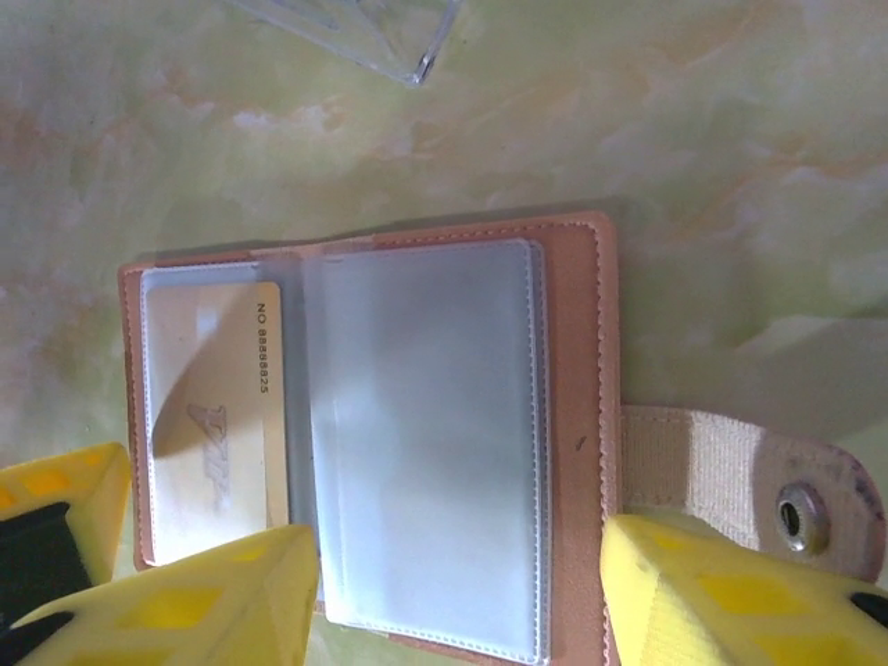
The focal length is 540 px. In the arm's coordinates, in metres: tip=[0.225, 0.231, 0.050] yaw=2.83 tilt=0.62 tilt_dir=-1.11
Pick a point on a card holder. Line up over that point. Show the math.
Card holder: at (569, 416)
Going straight down, the gripper lands at: (520, 494)
Gap right in the picture ~ 0.010 m
Gap up in the picture ~ 0.017 m
Picture right, in the arm's axes = (cos(yaw), sin(yaw)) = (cos(2.83), sin(2.83)) = (-0.952, 0.307)
Picture up, in the arm's axes = (-sin(yaw), cos(yaw)) = (-0.307, -0.952)
Move = gap right * picture right + gap up * picture up = 0.010 * (-0.952, 0.307) + 0.017 * (-0.307, -0.952) = (-0.015, -0.013) m
New position = tip + move = (0.225, 0.231) + (-0.015, -0.013) = (0.210, 0.218) m
Distance to move = sqrt((-0.015)**2 + (-0.013)**2) = 0.01985 m
Lined up already (within 0.02 m)? 0.01985 < 0.02, so yes
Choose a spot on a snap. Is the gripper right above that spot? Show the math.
Snap: at (802, 519)
Going straight down, the gripper lands at: (520, 494)
Gap right in the picture ~ 0.054 m
Gap up in the picture ~ -0.001 m
Picture right, in the arm's axes = (cos(yaw), sin(yaw)) = (cos(2.83), sin(2.83)) = (-0.952, 0.307)
Picture up, in the arm's axes = (-sin(yaw), cos(yaw)) = (-0.307, -0.952)
Move = gap right * picture right + gap up * picture up = 0.054 * (-0.952, 0.307) + (-0.001) * (-0.307, -0.952) = (-0.051, 0.018) m
New position = tip + move = (0.225, 0.231) + (-0.051, 0.018) = (0.174, 0.249) m
Distance to move = sqrt((-0.051)**2 + 0.018**2) = 0.054 m
Lined up (within 0.02 m)? 0.054 >= 0.02, so no
